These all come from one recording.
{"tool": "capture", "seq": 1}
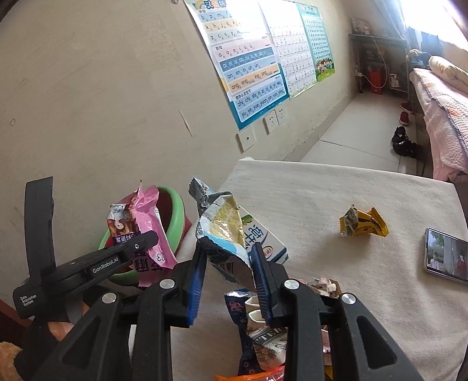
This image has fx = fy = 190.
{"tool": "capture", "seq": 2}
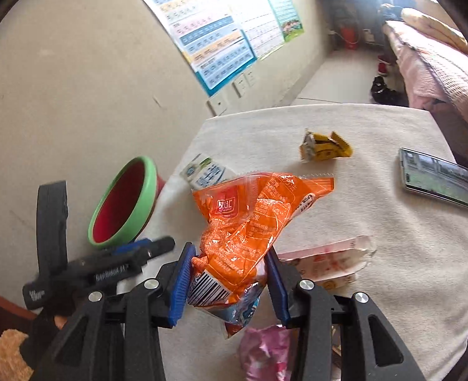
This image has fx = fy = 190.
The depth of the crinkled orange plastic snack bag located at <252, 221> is 10.7 centimeters.
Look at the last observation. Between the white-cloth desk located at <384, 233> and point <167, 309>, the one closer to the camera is point <167, 309>.
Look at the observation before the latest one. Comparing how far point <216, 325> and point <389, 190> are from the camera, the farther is point <389, 190>.
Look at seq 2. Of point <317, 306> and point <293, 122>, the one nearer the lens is point <317, 306>.
